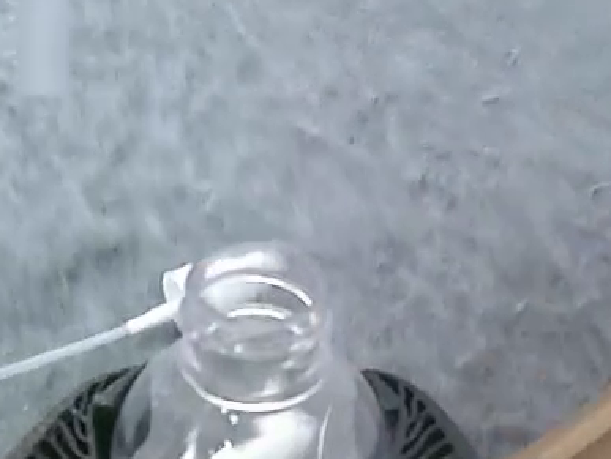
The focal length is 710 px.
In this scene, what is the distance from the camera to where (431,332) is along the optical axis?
26.6 cm

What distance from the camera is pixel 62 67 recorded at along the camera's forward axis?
298 mm

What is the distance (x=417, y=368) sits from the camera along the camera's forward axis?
25.6 centimetres

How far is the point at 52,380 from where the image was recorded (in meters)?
0.226

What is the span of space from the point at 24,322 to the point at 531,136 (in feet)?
0.762

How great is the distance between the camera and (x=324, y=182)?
0.293 meters

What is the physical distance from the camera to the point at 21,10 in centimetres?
31.1

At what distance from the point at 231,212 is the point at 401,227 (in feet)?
0.228

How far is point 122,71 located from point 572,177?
0.202 m

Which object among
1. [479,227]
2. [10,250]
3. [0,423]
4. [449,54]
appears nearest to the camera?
[0,423]

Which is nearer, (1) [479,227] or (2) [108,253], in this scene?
(2) [108,253]

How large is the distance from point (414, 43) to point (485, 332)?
0.152 meters

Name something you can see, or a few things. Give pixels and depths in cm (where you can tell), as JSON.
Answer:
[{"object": "long tube", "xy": [5, 374], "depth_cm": 22.5}, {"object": "upright clear bottle", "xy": [243, 368]}]

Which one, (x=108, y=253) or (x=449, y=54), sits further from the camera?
(x=449, y=54)

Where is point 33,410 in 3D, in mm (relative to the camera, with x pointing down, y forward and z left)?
(57, 220, 86)

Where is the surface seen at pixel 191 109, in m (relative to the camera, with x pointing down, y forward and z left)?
(-0.050, 0.300, 0.048)

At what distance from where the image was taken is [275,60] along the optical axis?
1.067 ft

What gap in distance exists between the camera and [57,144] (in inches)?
10.90
